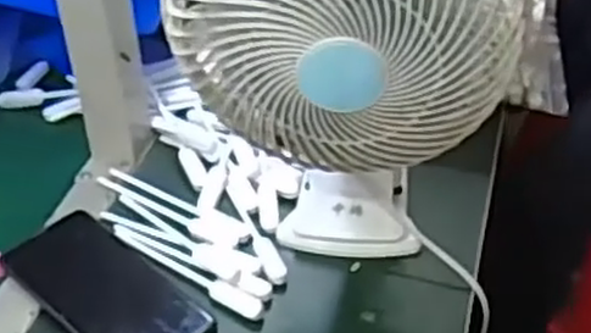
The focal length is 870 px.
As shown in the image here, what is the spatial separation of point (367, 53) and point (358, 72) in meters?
0.013

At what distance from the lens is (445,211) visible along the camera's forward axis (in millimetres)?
703

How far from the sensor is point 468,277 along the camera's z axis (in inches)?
25.51

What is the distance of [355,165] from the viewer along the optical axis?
56.0cm

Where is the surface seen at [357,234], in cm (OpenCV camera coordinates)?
(4.7, 5.1, 65.9)

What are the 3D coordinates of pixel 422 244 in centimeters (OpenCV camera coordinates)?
(9.7, 6.0, 66.5)

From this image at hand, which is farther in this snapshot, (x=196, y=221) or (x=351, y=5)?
(x=196, y=221)

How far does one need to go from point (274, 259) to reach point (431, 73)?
23.2 cm

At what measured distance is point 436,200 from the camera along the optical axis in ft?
2.332

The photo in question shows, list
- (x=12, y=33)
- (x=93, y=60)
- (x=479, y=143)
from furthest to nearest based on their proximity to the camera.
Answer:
(x=12, y=33)
(x=479, y=143)
(x=93, y=60)

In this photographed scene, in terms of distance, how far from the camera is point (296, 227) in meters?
0.678

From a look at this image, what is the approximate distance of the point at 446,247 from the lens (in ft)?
2.198

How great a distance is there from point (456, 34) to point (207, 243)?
28.1 cm

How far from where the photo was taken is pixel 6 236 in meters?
0.760

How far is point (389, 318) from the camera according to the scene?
62.4 centimetres

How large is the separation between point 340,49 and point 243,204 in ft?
0.837

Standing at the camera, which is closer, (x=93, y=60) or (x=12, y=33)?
(x=93, y=60)

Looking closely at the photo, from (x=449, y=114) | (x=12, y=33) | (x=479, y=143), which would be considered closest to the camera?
(x=449, y=114)

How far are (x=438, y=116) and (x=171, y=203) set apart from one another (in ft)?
0.911

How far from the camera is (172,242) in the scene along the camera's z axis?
673mm

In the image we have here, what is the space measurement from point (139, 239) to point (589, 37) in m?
0.743

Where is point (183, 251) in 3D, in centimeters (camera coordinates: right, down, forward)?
(-8.3, 6.3, 66.1)

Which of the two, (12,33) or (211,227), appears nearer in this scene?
(211,227)
